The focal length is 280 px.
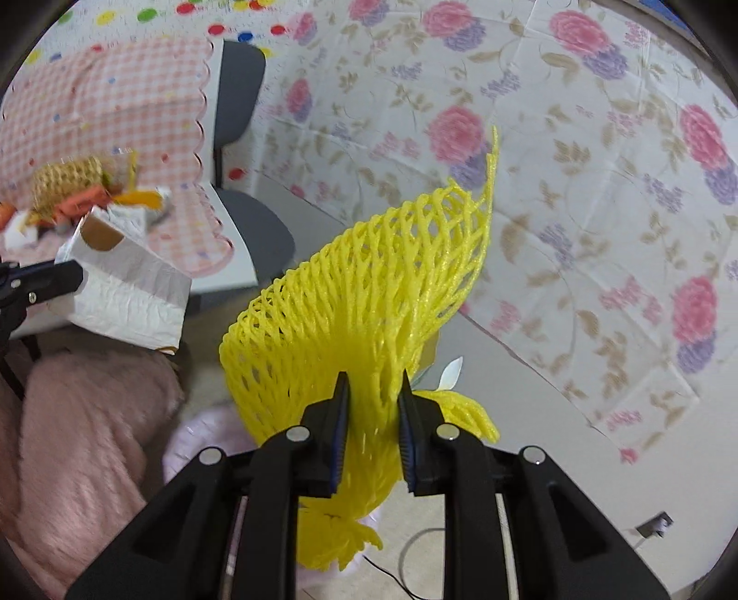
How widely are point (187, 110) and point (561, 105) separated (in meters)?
0.661

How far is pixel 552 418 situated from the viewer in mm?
416

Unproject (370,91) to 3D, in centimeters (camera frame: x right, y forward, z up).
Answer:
(0.5, 47.1, 46.7)

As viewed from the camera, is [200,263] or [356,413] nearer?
[356,413]

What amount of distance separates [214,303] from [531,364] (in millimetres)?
484

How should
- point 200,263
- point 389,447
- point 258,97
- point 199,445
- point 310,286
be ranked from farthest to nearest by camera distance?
point 258,97 → point 199,445 → point 200,263 → point 310,286 → point 389,447

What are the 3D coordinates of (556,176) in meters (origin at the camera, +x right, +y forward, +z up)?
(0.280, 0.319, 0.201)

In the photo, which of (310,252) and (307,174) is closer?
(307,174)

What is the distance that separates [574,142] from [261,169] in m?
0.858

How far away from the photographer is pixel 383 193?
534 millimetres

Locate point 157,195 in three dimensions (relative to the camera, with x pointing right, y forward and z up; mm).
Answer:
(-317, 313, 174)

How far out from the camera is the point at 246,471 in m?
0.065

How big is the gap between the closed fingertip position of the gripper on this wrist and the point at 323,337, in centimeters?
3.3

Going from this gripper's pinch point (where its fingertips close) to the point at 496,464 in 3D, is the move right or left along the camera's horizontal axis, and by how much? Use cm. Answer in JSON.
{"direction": "right", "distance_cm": 3.6}

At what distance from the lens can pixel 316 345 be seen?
0.134 m

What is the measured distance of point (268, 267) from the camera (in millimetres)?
325

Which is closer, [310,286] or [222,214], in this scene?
[310,286]

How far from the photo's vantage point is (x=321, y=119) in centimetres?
57.9

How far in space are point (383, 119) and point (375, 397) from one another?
0.563m

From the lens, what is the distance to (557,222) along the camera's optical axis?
0.341 m

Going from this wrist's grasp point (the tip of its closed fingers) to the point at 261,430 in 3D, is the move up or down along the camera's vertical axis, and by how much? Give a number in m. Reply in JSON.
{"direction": "down", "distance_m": 0.031}

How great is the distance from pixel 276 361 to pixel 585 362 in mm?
461

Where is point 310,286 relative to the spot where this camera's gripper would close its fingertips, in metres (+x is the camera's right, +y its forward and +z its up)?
(-0.032, 0.021, 0.050)

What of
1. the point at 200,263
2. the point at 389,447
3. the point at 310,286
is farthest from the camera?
the point at 200,263

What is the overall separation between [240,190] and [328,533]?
0.967 m

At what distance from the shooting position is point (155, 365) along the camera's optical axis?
0.410m

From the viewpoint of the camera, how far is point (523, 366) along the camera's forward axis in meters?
0.439
